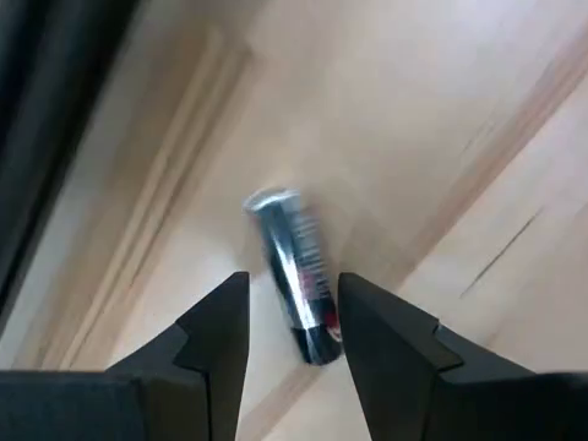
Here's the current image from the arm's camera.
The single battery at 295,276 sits 1 centimetre from the gripper's fingertips.
